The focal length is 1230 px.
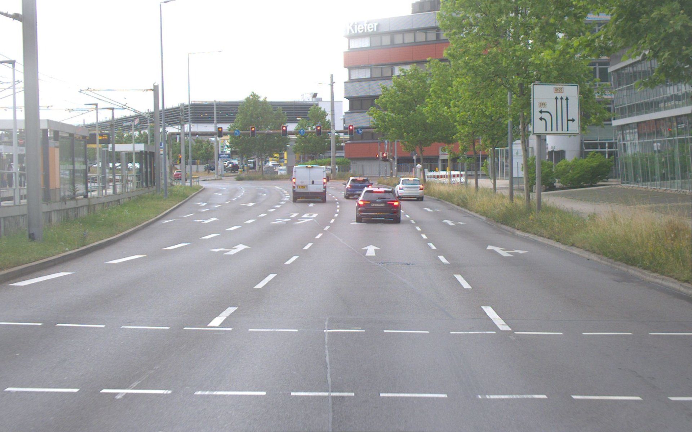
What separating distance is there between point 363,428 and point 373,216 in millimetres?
40407

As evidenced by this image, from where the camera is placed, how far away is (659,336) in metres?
13.3

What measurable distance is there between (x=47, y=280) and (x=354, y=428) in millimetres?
12400

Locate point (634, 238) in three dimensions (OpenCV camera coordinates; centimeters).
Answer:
(585, 53, 2482)

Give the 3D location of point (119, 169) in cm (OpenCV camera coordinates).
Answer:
(-1029, -190, 5656)

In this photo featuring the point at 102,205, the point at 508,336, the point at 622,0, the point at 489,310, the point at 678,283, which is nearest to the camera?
the point at 508,336

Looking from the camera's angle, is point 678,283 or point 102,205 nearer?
point 678,283

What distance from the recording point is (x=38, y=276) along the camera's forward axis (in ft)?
66.4

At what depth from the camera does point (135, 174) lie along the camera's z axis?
6442cm

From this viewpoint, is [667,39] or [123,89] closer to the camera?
[667,39]

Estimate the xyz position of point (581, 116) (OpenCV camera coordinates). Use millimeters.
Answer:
(8214, -3285, 42651)

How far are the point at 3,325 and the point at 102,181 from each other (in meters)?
38.1

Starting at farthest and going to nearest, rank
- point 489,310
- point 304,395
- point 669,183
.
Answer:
point 669,183 > point 489,310 > point 304,395

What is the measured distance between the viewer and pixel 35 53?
94.3 feet

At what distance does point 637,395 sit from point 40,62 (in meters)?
21.9

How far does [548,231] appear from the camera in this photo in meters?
36.1

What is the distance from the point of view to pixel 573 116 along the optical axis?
140ft

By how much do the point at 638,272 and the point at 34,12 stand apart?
49.6 feet

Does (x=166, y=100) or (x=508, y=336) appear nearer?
(x=508, y=336)

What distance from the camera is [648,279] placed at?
21378mm

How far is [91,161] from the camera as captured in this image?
4743 cm

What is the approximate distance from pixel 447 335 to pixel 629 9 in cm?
1172

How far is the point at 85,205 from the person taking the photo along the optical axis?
44548 mm
